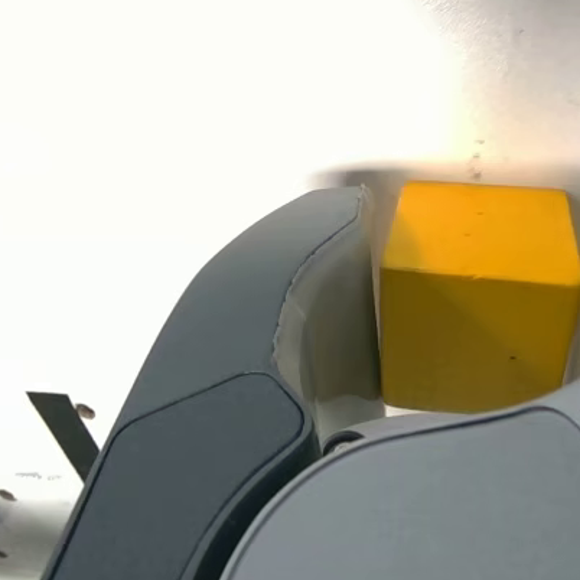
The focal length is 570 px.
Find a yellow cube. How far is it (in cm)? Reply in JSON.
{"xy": [479, 295], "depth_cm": 11.2}
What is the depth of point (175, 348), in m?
0.083
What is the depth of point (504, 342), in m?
0.116
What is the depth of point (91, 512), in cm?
6.3
